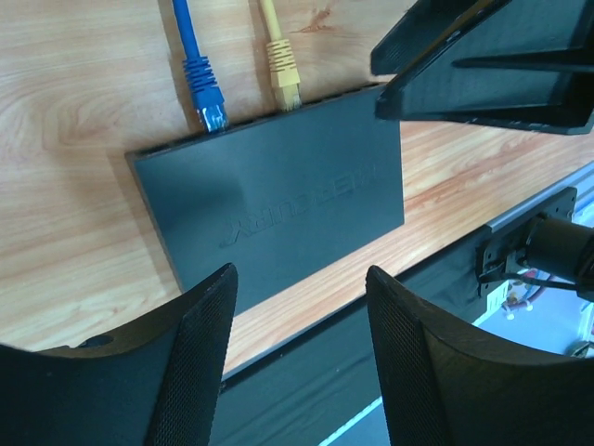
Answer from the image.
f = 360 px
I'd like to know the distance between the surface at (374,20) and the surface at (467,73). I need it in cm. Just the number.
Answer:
11.4
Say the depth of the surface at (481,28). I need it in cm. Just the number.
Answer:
12.6
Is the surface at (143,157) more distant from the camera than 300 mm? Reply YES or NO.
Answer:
NO.
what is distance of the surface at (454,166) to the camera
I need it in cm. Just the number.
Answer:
31.8
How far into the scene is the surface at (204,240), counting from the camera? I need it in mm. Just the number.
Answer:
181
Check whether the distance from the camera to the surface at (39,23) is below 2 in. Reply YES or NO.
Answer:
NO.
